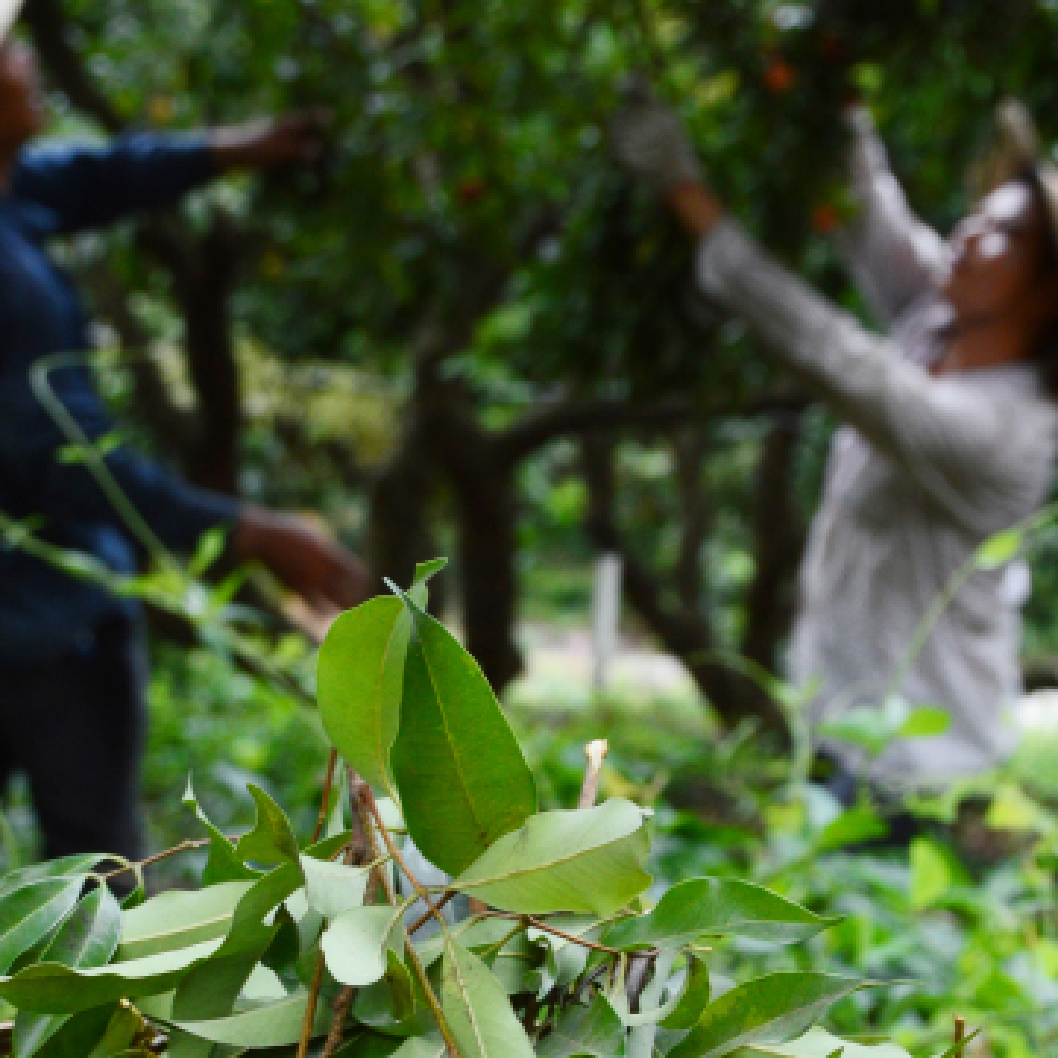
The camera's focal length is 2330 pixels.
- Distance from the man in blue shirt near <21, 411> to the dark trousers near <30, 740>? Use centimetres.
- 56.3 centimetres
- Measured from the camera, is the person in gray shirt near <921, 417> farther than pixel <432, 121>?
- no
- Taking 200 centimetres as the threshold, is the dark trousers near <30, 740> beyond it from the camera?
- yes
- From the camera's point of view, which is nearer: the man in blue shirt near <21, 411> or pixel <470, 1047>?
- pixel <470, 1047>
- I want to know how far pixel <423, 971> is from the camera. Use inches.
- 56.8 inches
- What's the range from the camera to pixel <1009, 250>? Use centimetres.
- 366.5 centimetres
